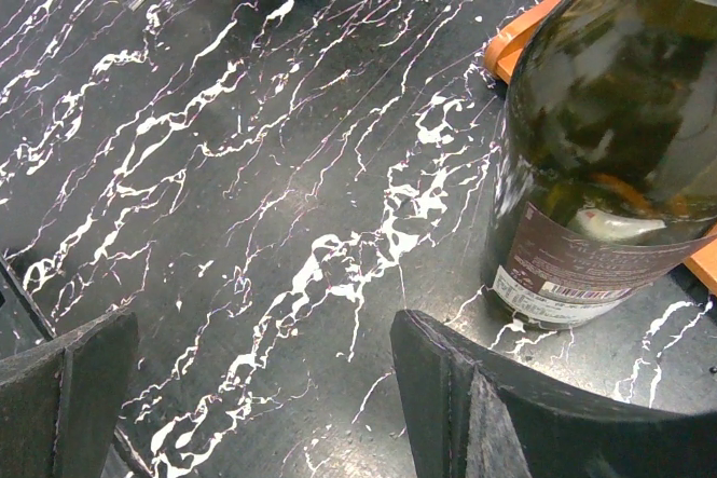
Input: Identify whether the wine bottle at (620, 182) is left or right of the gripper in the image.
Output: right
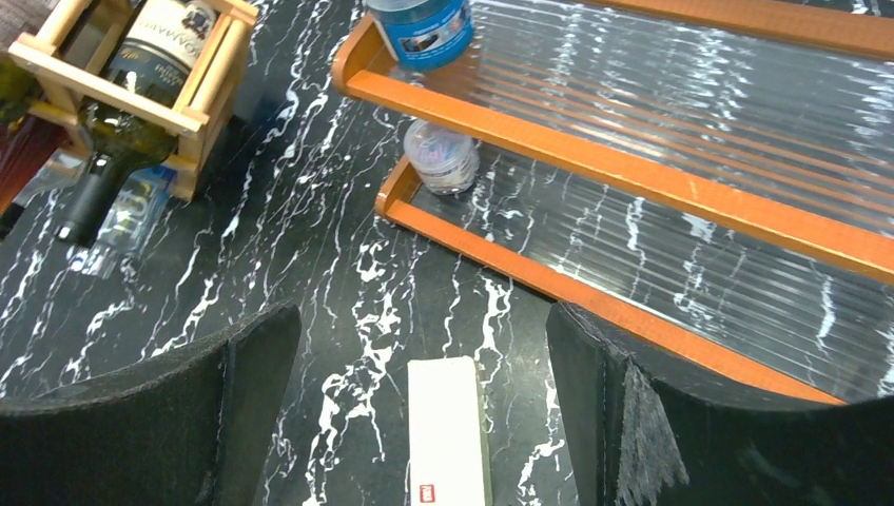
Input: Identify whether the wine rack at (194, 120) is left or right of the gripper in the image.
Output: left
